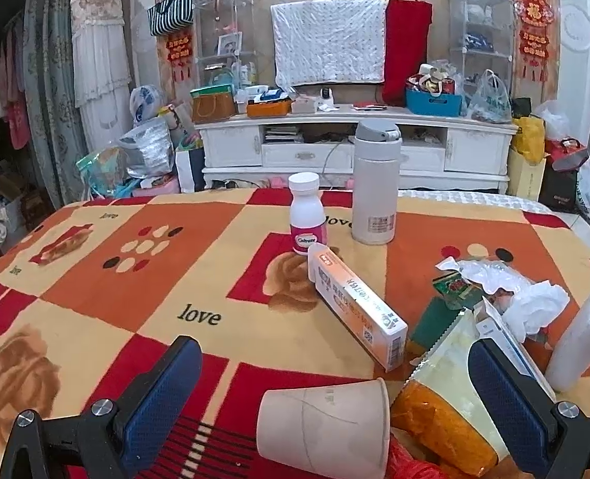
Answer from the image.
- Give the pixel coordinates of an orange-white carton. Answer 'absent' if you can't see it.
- x=354, y=305
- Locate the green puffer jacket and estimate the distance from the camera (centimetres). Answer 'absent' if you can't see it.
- absent
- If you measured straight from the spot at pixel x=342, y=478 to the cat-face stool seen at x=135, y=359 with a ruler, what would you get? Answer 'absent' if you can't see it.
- absent
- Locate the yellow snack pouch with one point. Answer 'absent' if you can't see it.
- x=449, y=392
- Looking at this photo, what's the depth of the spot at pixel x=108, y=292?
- 42.1 cm
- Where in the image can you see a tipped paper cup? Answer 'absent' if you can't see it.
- x=324, y=428
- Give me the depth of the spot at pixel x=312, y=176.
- 42.2 cm
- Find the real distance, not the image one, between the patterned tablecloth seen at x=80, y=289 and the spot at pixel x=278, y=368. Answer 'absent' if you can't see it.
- 37.5 cm
